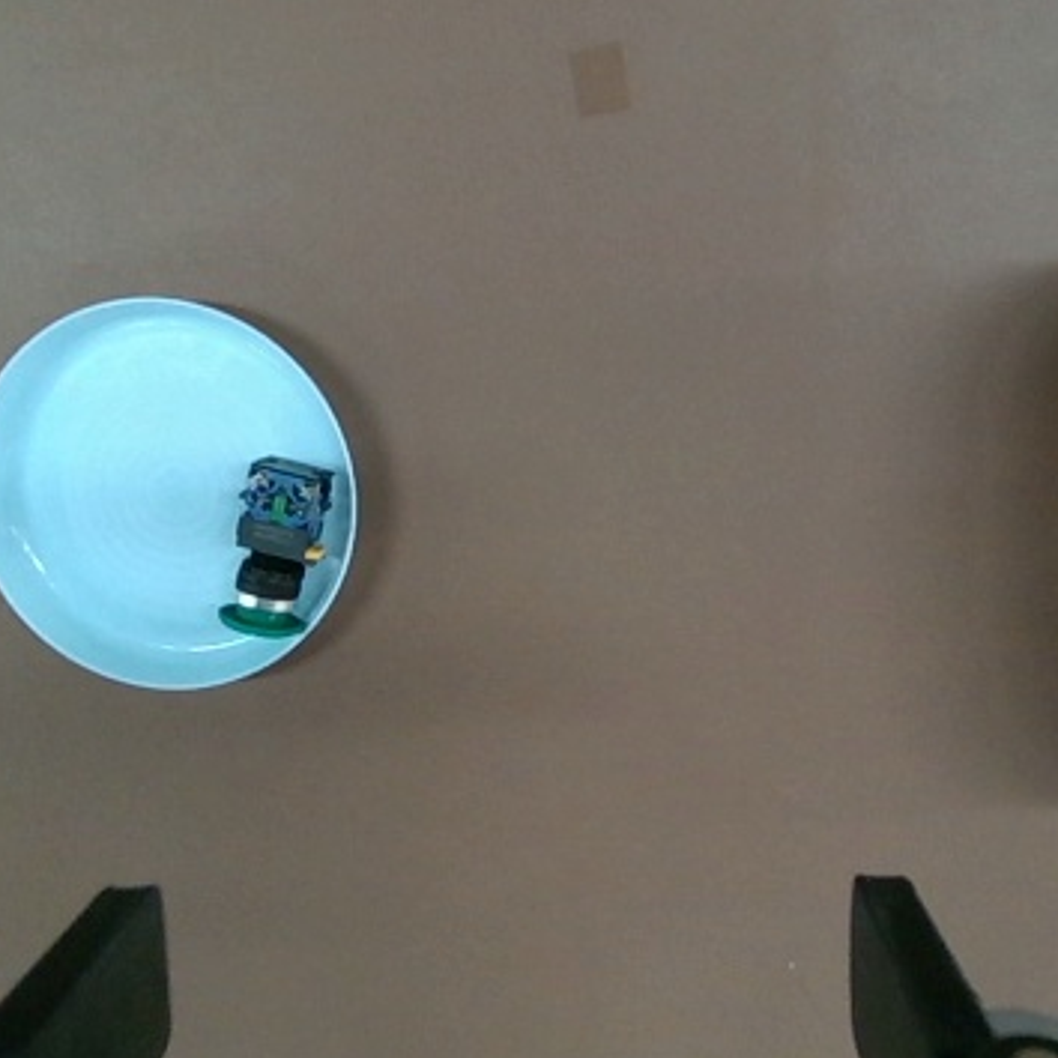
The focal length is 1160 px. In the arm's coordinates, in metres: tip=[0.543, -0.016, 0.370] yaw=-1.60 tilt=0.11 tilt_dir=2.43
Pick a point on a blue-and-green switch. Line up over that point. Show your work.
Blue-and-green switch: at (285, 536)
Going straight down, the gripper lands at: (623, 457)
Offset right in the picture ≈ -0.152 m
Offset up in the picture ≈ -0.029 m
Picture right, in the arm's axes = (cos(yaw), sin(yaw)) = (cos(-1.60), sin(-1.60)) = (-0.029, -1.000)
Picture up, in the arm's axes = (-sin(yaw), cos(yaw)) = (1.000, -0.029)
Move = offset right × picture right + offset up × picture up = -0.152 × (-0.029, -1.000) + (-0.029) × (1.000, -0.029) = (-0.025, 0.153) m
Goal = tip + move = (0.543, -0.016) + (-0.025, 0.153) = (0.518, 0.137) m
Length of the move = √((-0.025)² + 0.153²) = 0.155 m
Already lined up (within 0.02 m)? 0.155 ≥ 0.02, so no
